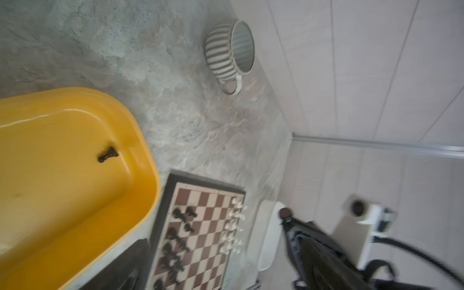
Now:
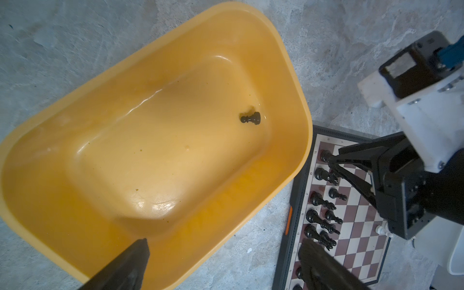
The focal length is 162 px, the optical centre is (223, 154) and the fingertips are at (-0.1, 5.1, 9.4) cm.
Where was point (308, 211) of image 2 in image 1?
[164, 245]
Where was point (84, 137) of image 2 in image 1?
out of view
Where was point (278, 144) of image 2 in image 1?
[136, 191]
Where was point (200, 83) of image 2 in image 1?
[49, 129]
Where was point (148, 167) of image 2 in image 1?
out of view
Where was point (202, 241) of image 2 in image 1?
out of view
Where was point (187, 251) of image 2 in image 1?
out of view
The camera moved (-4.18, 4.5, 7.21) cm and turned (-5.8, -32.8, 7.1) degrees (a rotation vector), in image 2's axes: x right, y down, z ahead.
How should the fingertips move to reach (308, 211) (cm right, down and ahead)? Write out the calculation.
In image 1: (164, 245)
Lens distortion: small
Corrected for the turn = (164, 245) rotated by (5.8, 32.8, -7.1) degrees = (270, 223)
Parallax in x = 270 − 308 = -38 px
Pixels from centre = 270 − 223 = 47 px
Depth = (focal length × move right − pixels from centre × move ahead) ÷ parallax = (162 × (-4.18) − 47 × 7.21) ÷ (-38) = (-677.16 − 338.87) ÷ (-38) = -1016.03 ÷ (-38) = 26.7 cm
Right of the camera ≈ 13.9 cm
Down from the camera ≈ 8.8 cm
From the fingertips = (right, down, depth) − fingertips = (13.9, 8.8, 26.7) − (-0.1, 5.1, 9.4) = (14.0, 3.7, 17.3) cm
Between the fingers? no
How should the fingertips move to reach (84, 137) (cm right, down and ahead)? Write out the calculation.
In image 1: out of view, so can't triangulate
Depth by eye ≈ 15.7 cm
Right of the camera = (x − centre x) × depth ÷ focal length = (84 − 223) × 15.7 ÷ 162 = -13.5 cm
Down from the camera = (y − centre y) × depth ÷ focal length = (137 − 154) × 15.7 ÷ 162 = -1.6 cm
From the fingertips = (right, down, depth) − fingertips = (-13.5, -1.6, 15.7) − (-0.1, 5.1, 9.4) = (-13.4, -6.7, 6.3) cm
Between the fingers? no
